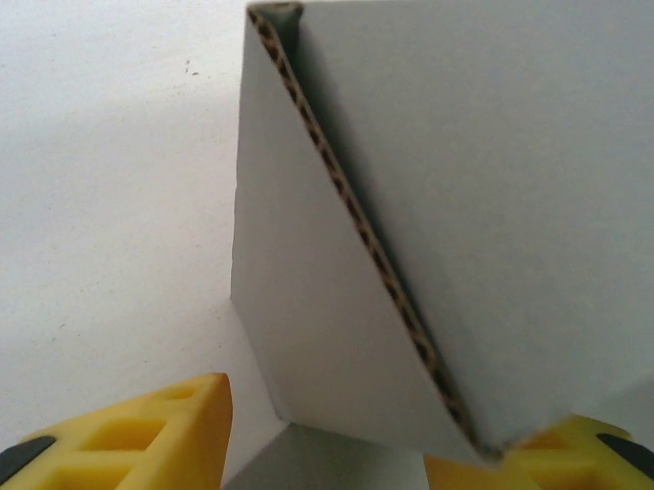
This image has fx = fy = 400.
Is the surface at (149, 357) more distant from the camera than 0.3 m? No
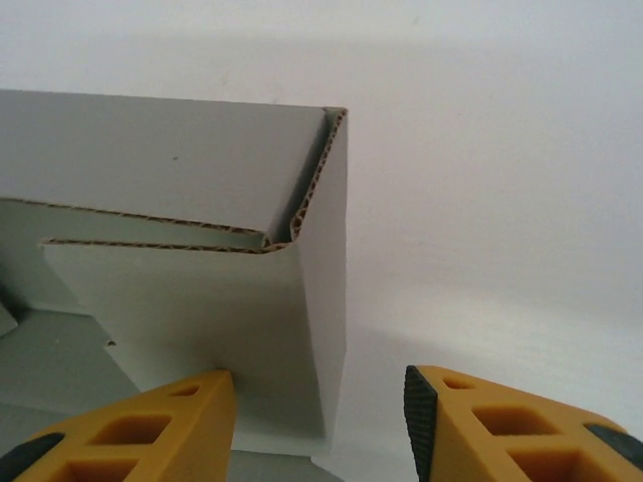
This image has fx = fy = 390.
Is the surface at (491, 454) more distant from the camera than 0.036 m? Yes
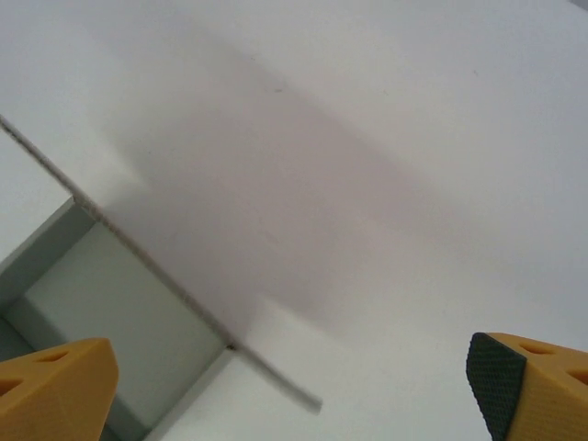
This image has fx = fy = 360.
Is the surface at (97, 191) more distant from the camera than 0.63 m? No
